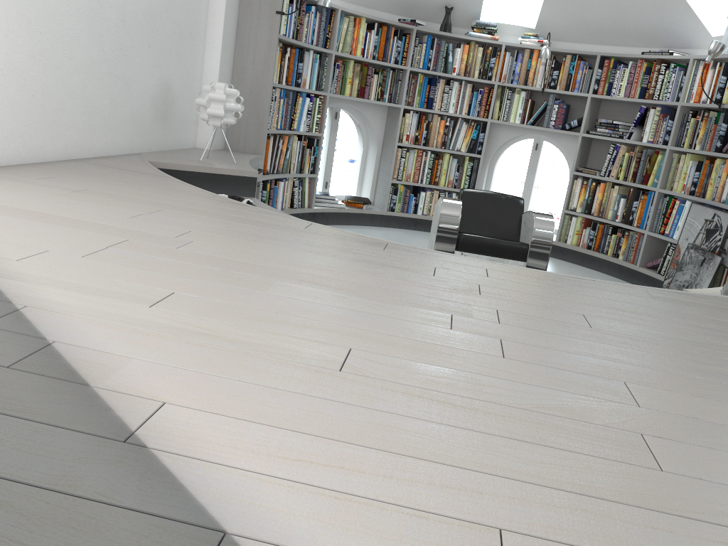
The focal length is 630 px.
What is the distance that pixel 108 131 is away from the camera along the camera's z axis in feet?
12.2

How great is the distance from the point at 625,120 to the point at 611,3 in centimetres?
112

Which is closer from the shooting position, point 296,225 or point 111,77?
point 296,225

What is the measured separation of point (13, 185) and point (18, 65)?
2.38 feet

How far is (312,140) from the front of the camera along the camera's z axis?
6.02 metres

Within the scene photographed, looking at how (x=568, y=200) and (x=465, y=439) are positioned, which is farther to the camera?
(x=568, y=200)

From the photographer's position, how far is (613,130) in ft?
19.8

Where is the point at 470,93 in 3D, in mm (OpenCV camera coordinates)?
(1110, -1678, 6582)

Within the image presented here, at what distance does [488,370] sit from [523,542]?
573mm

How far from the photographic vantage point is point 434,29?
6.66m

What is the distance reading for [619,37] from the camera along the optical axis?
6.15 meters

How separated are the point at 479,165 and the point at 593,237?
4.52 feet

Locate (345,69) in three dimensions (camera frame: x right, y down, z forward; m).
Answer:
(-0.18, -1.78, 6.07)

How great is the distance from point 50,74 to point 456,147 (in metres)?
4.38

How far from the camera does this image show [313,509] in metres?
0.82

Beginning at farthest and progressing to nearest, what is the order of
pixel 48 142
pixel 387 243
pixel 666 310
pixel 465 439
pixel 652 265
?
pixel 652 265, pixel 48 142, pixel 387 243, pixel 666 310, pixel 465 439

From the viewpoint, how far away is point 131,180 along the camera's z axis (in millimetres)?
3035

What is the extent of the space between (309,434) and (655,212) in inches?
214

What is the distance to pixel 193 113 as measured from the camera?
483 cm

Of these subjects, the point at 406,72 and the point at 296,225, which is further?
the point at 406,72

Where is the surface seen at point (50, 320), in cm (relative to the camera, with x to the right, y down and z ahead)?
(-63, 14, 128)

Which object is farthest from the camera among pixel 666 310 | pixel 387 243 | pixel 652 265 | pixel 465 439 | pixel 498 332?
pixel 652 265

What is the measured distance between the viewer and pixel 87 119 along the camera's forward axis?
348 cm
